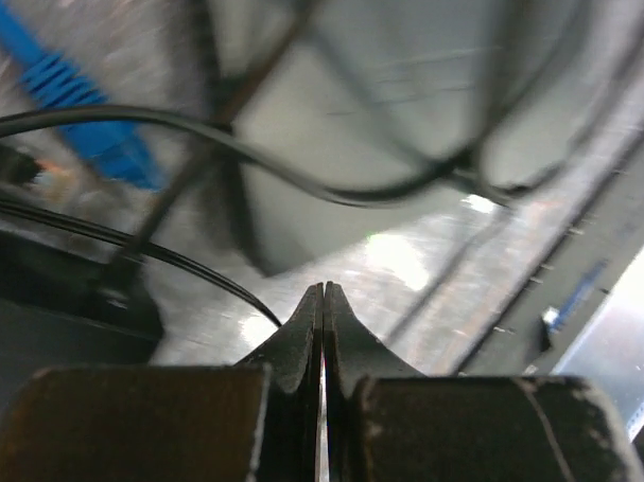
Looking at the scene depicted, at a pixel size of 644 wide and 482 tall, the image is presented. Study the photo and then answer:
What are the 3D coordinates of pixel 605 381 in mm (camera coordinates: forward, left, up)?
(426, -297, -148)

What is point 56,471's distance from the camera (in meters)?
0.029

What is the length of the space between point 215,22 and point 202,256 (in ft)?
0.231

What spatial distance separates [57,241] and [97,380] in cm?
9.7

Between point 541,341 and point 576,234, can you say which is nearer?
point 576,234

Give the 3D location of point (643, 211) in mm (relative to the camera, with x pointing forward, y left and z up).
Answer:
(315, -249, 23)

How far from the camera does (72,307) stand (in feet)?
0.296

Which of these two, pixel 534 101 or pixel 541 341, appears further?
pixel 541 341

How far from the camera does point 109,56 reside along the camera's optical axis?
10.4cm

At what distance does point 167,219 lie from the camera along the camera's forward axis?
0.417ft

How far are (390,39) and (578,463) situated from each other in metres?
0.144

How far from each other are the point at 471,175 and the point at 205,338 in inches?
5.43

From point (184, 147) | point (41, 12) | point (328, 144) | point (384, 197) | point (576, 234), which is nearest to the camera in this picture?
point (41, 12)

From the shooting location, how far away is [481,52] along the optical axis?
0.553ft

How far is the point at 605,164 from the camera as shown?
262 millimetres

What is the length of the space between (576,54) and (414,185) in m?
0.116

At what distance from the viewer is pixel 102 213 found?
0.383ft

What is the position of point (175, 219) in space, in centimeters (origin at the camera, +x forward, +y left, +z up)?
(12.8, 4.5, 0.7)

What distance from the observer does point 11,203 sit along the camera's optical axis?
103 millimetres

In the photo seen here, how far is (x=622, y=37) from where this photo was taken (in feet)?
0.722

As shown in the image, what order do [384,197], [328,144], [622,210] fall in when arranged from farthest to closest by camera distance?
1. [622,210]
2. [384,197]
3. [328,144]

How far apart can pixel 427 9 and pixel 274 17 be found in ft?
0.198

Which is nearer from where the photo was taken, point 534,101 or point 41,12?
point 41,12
